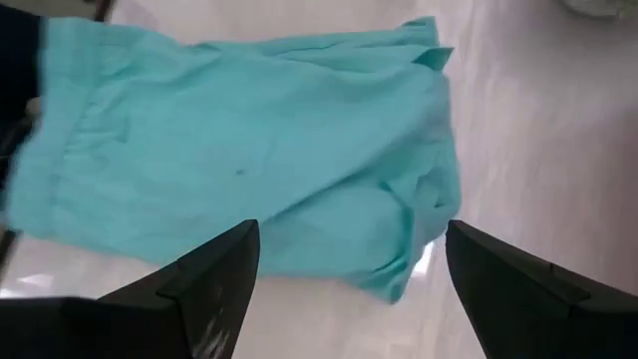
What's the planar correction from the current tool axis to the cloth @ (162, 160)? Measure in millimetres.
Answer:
Left: 187 millimetres / down: 48 millimetres.
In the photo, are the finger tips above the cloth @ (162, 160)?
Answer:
No.
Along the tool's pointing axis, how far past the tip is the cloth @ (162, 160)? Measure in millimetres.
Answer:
Approximately 245 millimetres.
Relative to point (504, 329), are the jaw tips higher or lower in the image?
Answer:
Higher.
